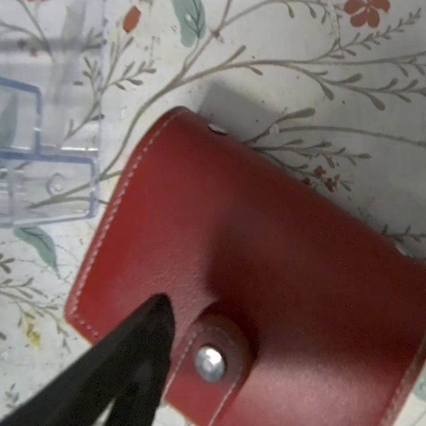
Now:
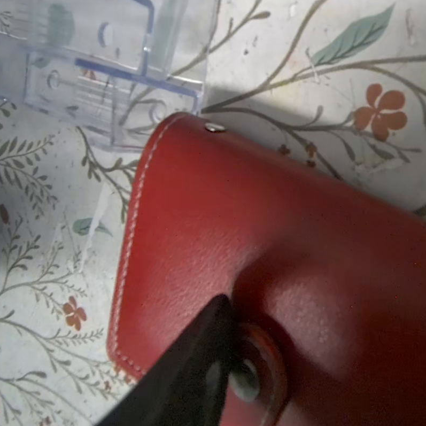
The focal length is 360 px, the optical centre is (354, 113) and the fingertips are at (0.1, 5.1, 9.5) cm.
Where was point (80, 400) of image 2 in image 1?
out of view
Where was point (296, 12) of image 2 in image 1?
[126, 114]
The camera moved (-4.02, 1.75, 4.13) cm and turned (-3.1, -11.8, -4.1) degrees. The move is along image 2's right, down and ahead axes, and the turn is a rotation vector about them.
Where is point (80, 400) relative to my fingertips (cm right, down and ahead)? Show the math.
In image 1: out of view, so can't triangulate
Estimated depth ≈ 15.8 cm
Right of the camera ≈ -12.1 cm
Down from the camera ≈ 11.8 cm
Offset = (right, down, depth) - fingertips = (-12.1, 11.8, 15.8) - (0.1, 5.1, 9.5) = (-12.2, 6.7, 6.3) cm
Between the fingers? no
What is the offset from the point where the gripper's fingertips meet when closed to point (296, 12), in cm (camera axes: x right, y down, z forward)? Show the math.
In image 1: (126, 114)
Lens distortion: small
Corrected for the turn = (126, 114) rotated by (3.1, 11.8, 4.1) degrees = (220, 83)
Shift in x = 220 - 296 = -76 px
Pixels from centre = 220 - 354 = -134 px
Depth = (focal length × move right - pixels from centre × move ahead) / shift = (360 × (-4.02) - (-134) × 4.13) / (-76) = (-1447.2 - (-553.42)) / (-76) = -893.78 / (-76) = 11.8 cm
Right of the camera ≈ -1.9 cm
Down from the camera ≈ -3.1 cm
Offset = (right, down, depth) - fingertips = (-1.9, -3.1, 11.8) - (0.1, 5.1, 9.5) = (-2.0, -8.2, 2.3) cm
Between the fingers? no
